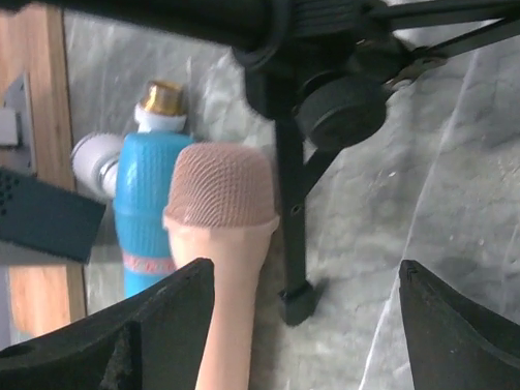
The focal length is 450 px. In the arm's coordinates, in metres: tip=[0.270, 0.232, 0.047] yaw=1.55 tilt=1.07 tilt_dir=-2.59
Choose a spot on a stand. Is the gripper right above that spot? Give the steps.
Stand: pixel (325, 58)
Spot straight below the gripper: (373, 257)
Error right in the image ≈ 0.035 m, ignoring height (the point only appears left of the landing spot because of the viewpoint)
Error up in the image ≈ 0.056 m
Image right, in the arm's axes = (cos(yaw), sin(yaw)) = (cos(1.55), sin(1.55)) = (0.021, 1.000)
Image up, in the arm's axes = (-sin(yaw), cos(yaw)) = (-1.000, 0.021)
Move = error right × image right + error up × image up = 0.035 × (0.021, 1.000) + 0.056 × (-1.000, 0.021) = (-0.055, 0.036) m
New position = tip + move = (0.270, 0.232) + (-0.055, 0.036) = (0.215, 0.268) m
Distance to move = √((-0.055)² + 0.036²) = 0.066 m
Lined up (within 0.02 m)? 0.066 ≥ 0.02, so no
